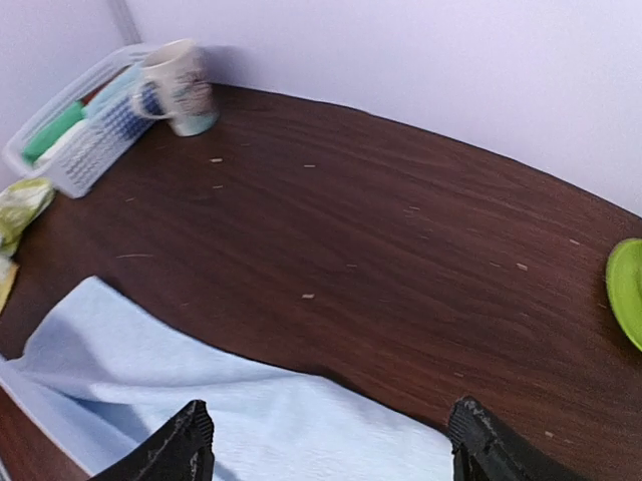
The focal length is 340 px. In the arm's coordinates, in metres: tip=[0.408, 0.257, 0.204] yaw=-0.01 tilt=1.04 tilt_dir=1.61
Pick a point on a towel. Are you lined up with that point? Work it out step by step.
Towel: pixel (103, 373)
Where the gripper would land if lowered straight down: (353, 440)
Gap right in the picture ~ -0.261 m
Gap up in the picture ~ 0.046 m
Picture right, in the arm's axes = (cos(yaw), sin(yaw)) = (cos(-0.01), sin(-0.01)) = (1.000, -0.010)
Picture up, in the arm's axes = (-sin(yaw), cos(yaw)) = (0.010, 1.000)
Move = gap right * picture right + gap up * picture up = -0.261 * (1.000, -0.010) + 0.046 * (0.010, 1.000) = (-0.261, 0.049) m
Goal = tip + move = (0.408, 0.257) + (-0.261, 0.049) = (0.147, 0.306) m
Length of the move = sqrt((-0.261)**2 + 0.049**2) = 0.266 m
Lined up (within 0.02 m)? 0.266 >= 0.02, so no
